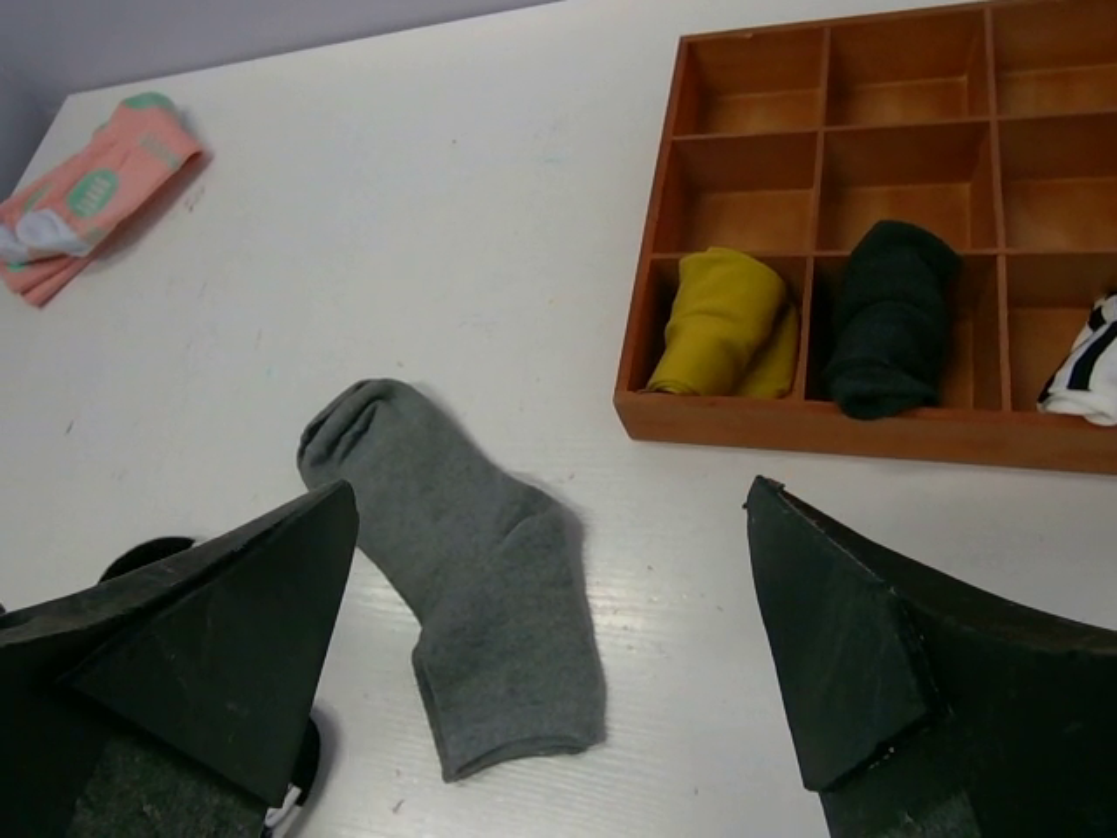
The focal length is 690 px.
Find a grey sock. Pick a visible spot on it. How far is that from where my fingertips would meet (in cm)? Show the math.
Where the fingertips would meet: at (547, 501), depth ≈ 14.9 cm
Grey sock: at (479, 550), depth ≈ 36.3 cm
Forward = object depth − fingertip depth = 36.3 − 14.9 = 21.4 cm
Right of the fingertips ≈ -4.4 cm
Down from the fingertips ≈ 5.3 cm
Straight-line distance = √(forward² + right² + down²) = √(21.4² + (-4.4)² + 5.3²) = 22.5 cm
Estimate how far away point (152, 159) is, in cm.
58.5
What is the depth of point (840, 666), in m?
0.096
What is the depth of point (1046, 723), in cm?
5.4
